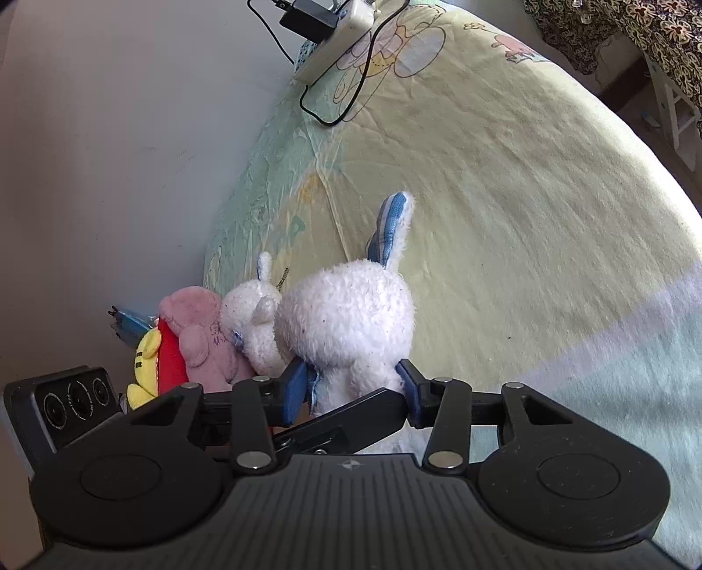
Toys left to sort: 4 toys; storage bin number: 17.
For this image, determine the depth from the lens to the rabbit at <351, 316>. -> 0.123 meters
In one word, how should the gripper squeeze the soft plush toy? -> Gently
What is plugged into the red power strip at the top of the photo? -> The power strip is white, not red, and a black adapter is plugged into it.
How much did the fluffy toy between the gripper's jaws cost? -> The photo can't show what the toy cost.
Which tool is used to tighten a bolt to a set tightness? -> A torque wrench
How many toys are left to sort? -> There are 4 toys left to sort.
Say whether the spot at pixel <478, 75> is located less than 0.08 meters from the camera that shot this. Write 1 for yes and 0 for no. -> 0
